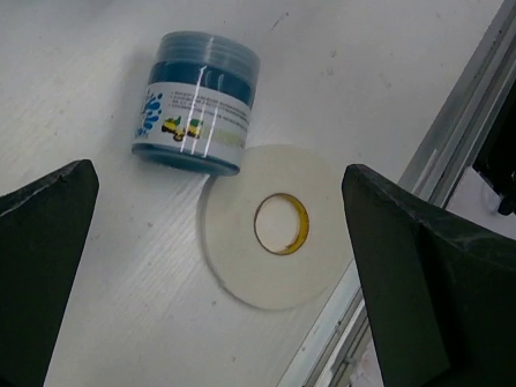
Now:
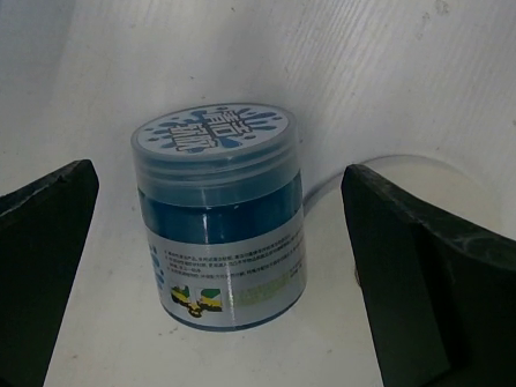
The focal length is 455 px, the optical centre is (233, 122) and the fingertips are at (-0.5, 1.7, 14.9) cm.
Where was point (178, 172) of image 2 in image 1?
[199, 43]
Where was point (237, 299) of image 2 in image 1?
[213, 134]
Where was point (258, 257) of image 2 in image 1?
[231, 111]
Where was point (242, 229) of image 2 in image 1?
[228, 88]
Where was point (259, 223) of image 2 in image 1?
[237, 91]
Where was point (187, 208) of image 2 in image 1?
[198, 64]
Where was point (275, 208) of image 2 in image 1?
[245, 91]
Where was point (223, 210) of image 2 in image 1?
[221, 71]
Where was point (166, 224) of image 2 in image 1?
[181, 73]
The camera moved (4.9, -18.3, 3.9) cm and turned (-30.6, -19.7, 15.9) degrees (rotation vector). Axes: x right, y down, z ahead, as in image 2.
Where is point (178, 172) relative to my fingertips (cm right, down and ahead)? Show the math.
Match in image 1: (199, 43)
Lens distortion: small
Without the rotation = (199, 43) rotated by (30.6, 19.7, -15.9) degrees = (304, -280)
Parallax in y = -280 - 172 = -452 px
Pixels from centre = -280 - 122 = -402 px
Depth = (focal length × move down - pixels from centre × move ahead) / parallax = (455 × (-18.3) - (-402) × 3.9) / (-452) = (-8326.5 - (-1567.8)) / (-452) = -6758.7 / (-452) = 15.0 cm
Right of the camera = (x - centre x) × depth / focal length = (178 - 233) × 15.0 / 455 = -1.8 cm
Down from the camera = (y - centre y) × depth / focal length = (172 - 122) × 15.0 / 455 = 1.6 cm
From the fingertips = (right, down, depth) - fingertips = (-1.8, 1.6, 15.0) - (-0.5, 1.7, 14.9) = (-1.3, -0.1, 0.1) cm
Is that point where the fingertips would close? yes
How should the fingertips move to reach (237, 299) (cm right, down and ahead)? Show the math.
Match in image 1: (213, 134)
Lens distortion: small
Without the rotation = (213, 134) rotated by (30.6, 19.7, -15.9) degrees = (350, -155)
Parallax in y = -155 - 299 = -454 px
Pixels from centre = -155 - 122 = -277 px
Depth = (focal length × move down - pixels from centre × move ahead) / parallax = (455 × (-18.3) - (-277) × 3.9) / (-454) = (-8326.5 - (-1080.3)) / (-454) = -7246.2 / (-454) = 16.0 cm
Right of the camera = (x - centre x) × depth / focal length = (237 - 233) × 16.0 / 455 = 0.1 cm
Down from the camera = (y - centre y) × depth / focal length = (299 - 122) × 16.0 / 455 = 6.2 cm
From the fingertips = (right, down, depth) - fingertips = (0.1, 6.2, 16.0) - (-0.5, 1.7, 14.9) = (0.6, 4.5, 1.1) cm
Is that point where the fingertips would close? no
